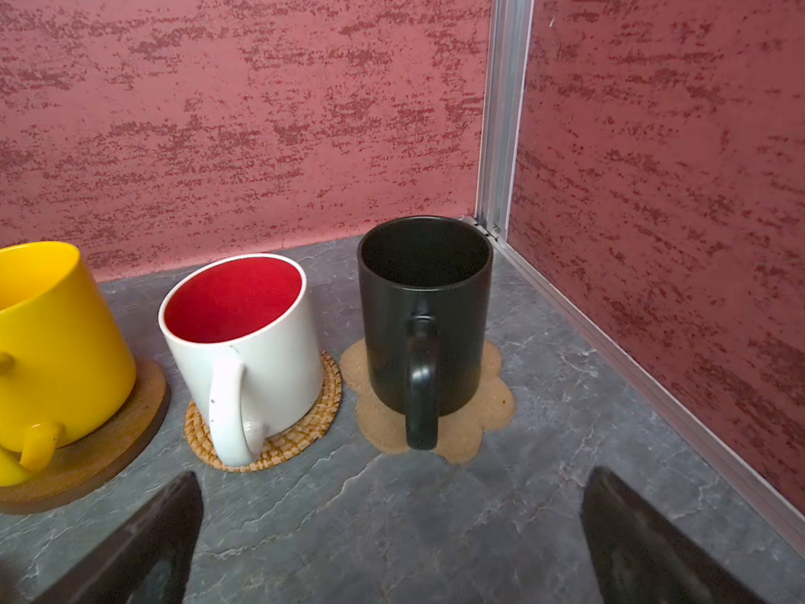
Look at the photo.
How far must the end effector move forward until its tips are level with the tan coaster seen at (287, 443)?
0.111 m.
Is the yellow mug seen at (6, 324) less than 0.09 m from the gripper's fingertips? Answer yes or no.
No.
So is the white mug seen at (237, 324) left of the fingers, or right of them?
Left.
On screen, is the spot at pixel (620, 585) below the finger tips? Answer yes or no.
Yes.
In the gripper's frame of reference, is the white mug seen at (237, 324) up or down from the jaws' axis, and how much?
Down by 0.062 m.
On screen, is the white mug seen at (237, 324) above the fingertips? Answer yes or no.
Yes.
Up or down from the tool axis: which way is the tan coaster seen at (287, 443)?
Down.
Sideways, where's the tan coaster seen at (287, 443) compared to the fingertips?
Left by 0.063 m.
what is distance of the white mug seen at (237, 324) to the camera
0.272 m.
